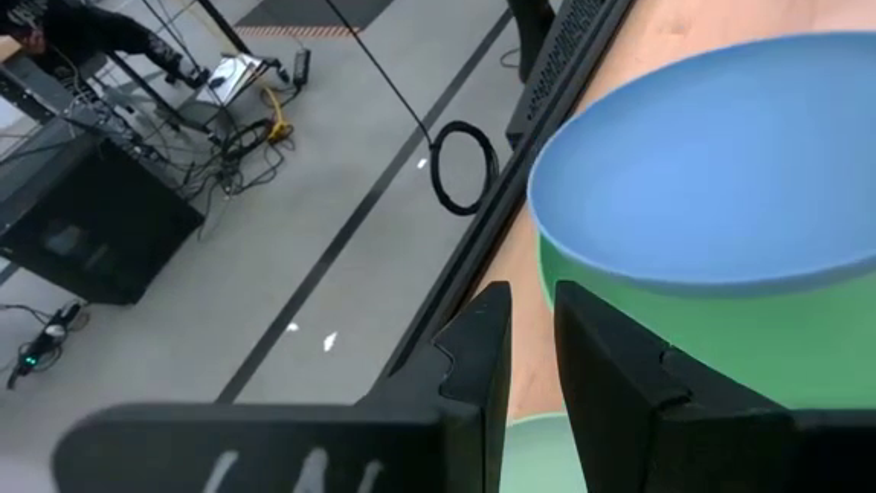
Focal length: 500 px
Q1. Compared with the right side of the image, does the left side show less or more of the blue plate at <760, 171>?
A1. less

Q2. A card covers exactly one half of the image, left or right. Which half must it be if the part of the large green plate at <826, 353> is showing?
A2. left

